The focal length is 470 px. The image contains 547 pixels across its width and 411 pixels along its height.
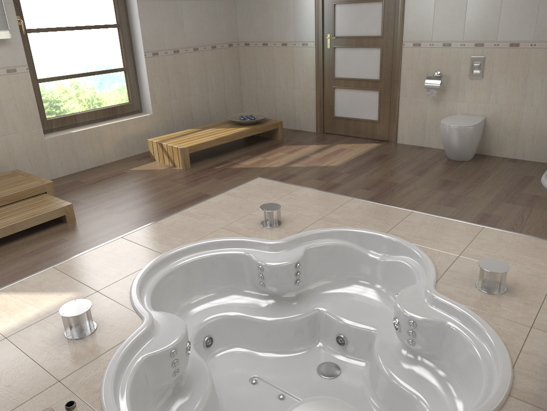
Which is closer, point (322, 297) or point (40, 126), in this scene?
point (322, 297)

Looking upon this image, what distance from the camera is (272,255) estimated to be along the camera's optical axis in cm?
306

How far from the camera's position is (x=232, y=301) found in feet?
10.5

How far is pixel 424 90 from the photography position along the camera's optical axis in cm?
488

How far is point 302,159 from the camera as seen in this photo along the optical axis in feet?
15.9

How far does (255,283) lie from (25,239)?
1673mm

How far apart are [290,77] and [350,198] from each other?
260 cm

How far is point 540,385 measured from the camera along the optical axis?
1863mm

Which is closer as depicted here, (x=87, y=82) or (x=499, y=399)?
(x=499, y=399)

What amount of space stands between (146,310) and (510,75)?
3818 mm

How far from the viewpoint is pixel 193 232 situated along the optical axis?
10.9ft

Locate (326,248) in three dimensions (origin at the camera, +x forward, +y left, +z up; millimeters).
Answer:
(3201, -359, -287)

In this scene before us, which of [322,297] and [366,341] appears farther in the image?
[322,297]

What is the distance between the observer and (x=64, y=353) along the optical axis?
7.13ft

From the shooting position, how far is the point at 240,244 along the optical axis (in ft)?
10.4

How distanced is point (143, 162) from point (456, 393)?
12.3 feet

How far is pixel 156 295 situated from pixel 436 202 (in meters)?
2.18

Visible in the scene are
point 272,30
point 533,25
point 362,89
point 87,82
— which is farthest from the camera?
point 272,30

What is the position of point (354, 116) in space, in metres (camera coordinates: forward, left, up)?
(5.52, -0.94, 1.03)

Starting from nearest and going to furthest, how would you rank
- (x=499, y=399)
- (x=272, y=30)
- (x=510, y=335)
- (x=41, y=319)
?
(x=499, y=399) → (x=510, y=335) → (x=41, y=319) → (x=272, y=30)

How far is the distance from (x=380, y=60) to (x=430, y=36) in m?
0.59

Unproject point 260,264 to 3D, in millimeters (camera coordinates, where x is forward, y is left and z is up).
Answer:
(3003, 83, -374)

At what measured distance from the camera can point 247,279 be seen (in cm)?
319
